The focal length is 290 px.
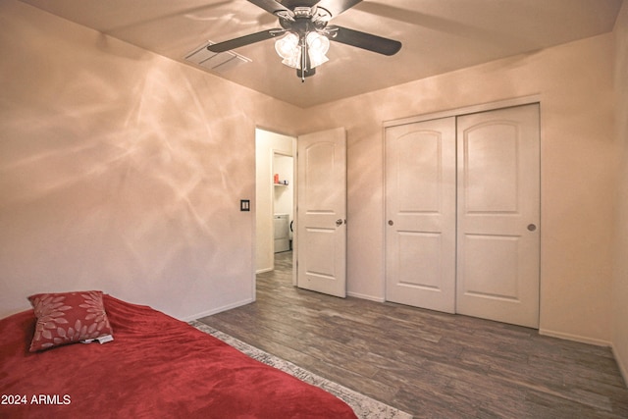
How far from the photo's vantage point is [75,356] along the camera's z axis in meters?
1.30

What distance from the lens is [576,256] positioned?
2.46 meters

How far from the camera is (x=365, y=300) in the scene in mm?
3580

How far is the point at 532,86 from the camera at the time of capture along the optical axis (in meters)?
2.65

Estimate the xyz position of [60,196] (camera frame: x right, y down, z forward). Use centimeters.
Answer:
(-184, -9, 214)

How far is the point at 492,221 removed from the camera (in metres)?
2.88

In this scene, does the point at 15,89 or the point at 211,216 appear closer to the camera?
the point at 15,89

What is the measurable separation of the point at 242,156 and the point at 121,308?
202cm

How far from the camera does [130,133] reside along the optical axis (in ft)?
8.18

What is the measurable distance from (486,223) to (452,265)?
54 cm

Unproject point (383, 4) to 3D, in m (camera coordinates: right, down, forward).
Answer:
(0.47, -1.39, 2.00)

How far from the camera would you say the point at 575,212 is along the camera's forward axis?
8.07 feet

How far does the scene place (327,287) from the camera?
3811mm

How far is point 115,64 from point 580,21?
3613 mm

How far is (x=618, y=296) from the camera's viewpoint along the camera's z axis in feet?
6.82

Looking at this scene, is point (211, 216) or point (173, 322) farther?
point (211, 216)

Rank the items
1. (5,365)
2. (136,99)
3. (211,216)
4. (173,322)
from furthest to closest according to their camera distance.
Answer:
1. (211,216)
2. (136,99)
3. (173,322)
4. (5,365)

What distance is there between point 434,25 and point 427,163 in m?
1.38

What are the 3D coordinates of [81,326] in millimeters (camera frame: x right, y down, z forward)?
(-1149, 578, 1458)

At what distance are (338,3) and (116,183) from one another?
84.5 inches

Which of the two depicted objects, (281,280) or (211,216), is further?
(281,280)

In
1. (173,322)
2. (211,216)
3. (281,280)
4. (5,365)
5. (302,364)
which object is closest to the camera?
(5,365)

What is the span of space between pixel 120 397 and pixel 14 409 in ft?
1.12
